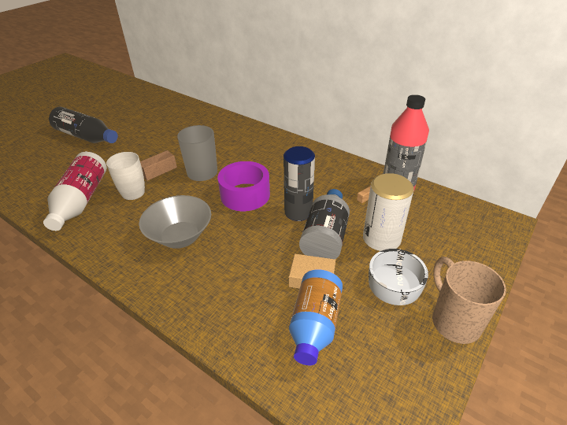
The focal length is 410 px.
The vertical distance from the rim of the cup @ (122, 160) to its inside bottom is 7.0 cm.
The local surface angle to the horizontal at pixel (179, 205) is 57°.
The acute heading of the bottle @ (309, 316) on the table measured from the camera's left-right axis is 76°.
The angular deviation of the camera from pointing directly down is 49°.
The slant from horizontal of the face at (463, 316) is 89°.
